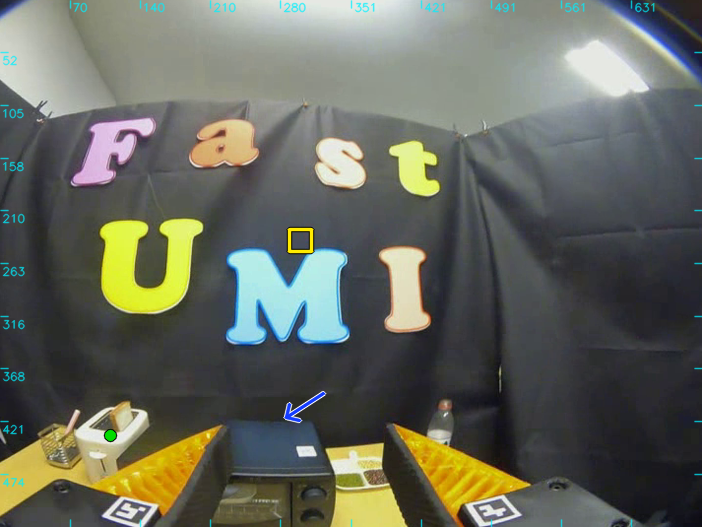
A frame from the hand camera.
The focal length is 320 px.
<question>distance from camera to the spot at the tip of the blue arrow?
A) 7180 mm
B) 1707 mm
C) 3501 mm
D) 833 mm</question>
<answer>D)</answer>
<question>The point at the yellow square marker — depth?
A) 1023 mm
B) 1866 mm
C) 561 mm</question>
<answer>A)</answer>
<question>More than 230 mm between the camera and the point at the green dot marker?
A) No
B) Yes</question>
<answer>B)</answer>
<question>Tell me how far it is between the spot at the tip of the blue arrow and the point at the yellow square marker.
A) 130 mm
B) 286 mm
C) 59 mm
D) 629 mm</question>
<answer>D)</answer>
